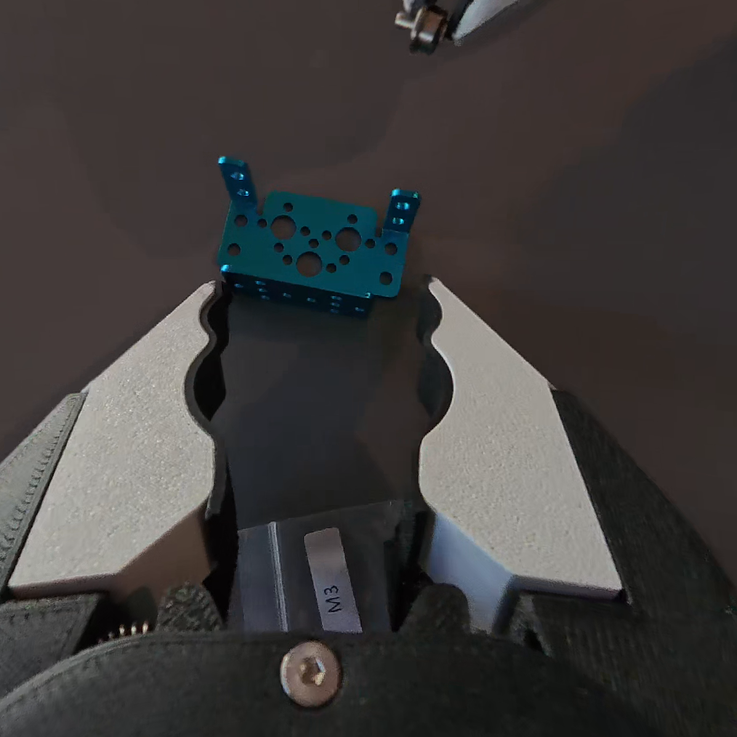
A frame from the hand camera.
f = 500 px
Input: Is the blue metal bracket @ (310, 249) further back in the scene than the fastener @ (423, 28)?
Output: yes
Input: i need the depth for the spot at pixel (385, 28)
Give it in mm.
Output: approx. 169mm
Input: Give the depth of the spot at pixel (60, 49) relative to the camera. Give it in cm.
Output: approx. 15.6cm
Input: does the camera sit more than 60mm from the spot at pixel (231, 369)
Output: yes
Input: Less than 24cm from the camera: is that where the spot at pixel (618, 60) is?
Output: yes
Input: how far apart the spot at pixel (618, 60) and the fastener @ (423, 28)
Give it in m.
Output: approx. 0.124m
